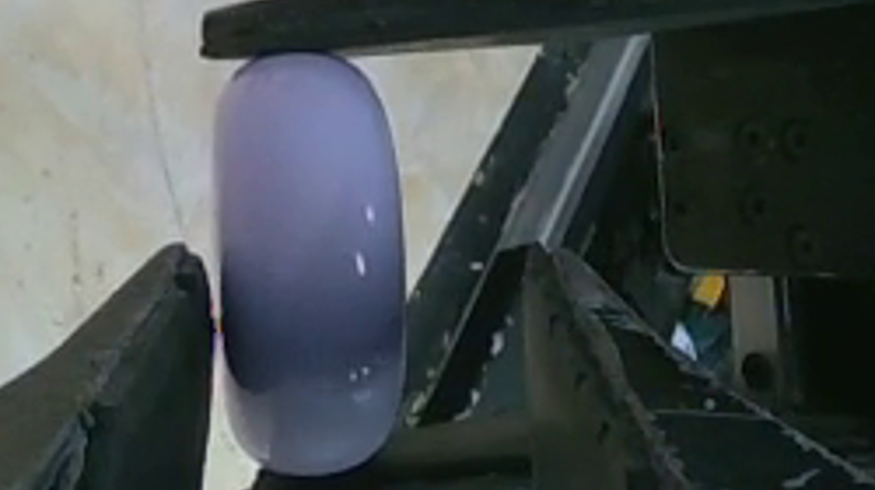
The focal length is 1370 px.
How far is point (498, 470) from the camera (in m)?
0.157
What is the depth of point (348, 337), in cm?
14.3
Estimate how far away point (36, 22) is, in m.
0.336
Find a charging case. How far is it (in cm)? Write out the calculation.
Pixel: (313, 218)
Edge pixels: (302, 53), (318, 473)
Apparent size = sqrt((318 - 302)**2 + (473 - 53)**2) = 420 px
True size ~ 4.6 cm
Distance = focal length * true size / apparent size = 1370 * 4.6 / 420 = 15.0 cm
